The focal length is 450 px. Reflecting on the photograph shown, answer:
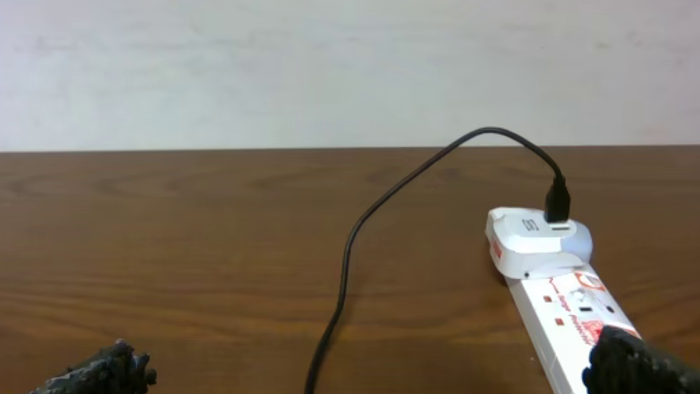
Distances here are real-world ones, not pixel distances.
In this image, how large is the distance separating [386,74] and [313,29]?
0.103 metres

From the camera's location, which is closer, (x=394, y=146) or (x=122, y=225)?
(x=122, y=225)

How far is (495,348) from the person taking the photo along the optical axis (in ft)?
0.996

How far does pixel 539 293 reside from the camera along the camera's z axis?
0.317m

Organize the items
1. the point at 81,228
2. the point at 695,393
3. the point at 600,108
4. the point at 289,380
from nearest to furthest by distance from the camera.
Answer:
the point at 695,393, the point at 289,380, the point at 81,228, the point at 600,108

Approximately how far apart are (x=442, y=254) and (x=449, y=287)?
44 mm

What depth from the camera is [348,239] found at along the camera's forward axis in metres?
0.419

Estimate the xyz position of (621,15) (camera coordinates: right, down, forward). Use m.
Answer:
(0.320, -0.213, 0.533)

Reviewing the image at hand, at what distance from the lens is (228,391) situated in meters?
0.281

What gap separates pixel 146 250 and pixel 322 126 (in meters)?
0.283

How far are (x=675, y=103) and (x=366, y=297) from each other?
1.664 ft

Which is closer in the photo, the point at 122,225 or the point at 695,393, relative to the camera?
the point at 695,393

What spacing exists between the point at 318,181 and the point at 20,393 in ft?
1.105

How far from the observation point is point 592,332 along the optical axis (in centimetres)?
28.2

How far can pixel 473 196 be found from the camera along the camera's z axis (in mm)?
489

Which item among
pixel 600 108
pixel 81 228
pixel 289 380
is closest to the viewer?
pixel 289 380

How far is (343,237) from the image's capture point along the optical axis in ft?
1.404

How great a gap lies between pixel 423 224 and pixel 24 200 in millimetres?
452

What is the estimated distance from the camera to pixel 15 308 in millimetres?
356

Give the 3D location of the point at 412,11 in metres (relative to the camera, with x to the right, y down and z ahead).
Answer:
(0.074, -0.218, 0.539)

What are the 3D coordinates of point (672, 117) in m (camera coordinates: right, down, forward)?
(0.425, -0.104, 0.588)

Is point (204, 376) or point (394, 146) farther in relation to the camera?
point (394, 146)

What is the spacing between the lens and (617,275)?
0.366 meters
